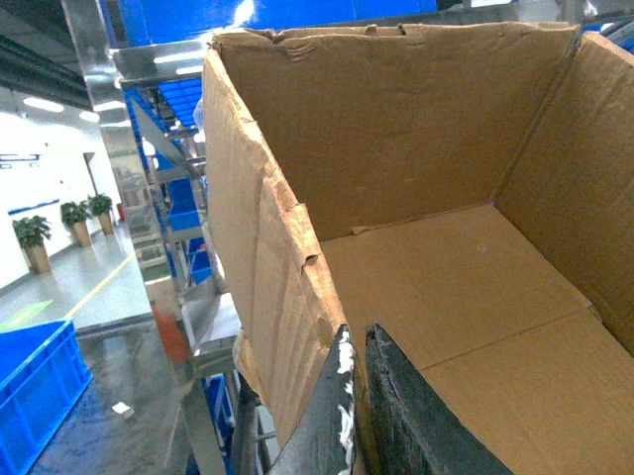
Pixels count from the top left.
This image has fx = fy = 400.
1. The point at x=420, y=313 is how far from the camera?
A. 2608mm
B. 671mm
C. 1323mm
D. 341mm
D
2. Which is closer to where the photo was taken from, the point at x=613, y=306 or the point at x=331, y=88?
A. the point at x=331, y=88
B. the point at x=613, y=306
A
3. Distance of the point at x=117, y=402 from the lens?
A. 509mm
B. 882mm
B
4. Tell me if the point at x=593, y=178 is beyond 100mm from the camera.
A. Yes
B. No
A
5. How far is the point at x=69, y=441 from me, looking through this camera?
A. 1519mm
B. 769mm
B
6. Checking: how far is the point at x=457, y=437 from my camera right now?
A. 97mm
B. 65mm
B
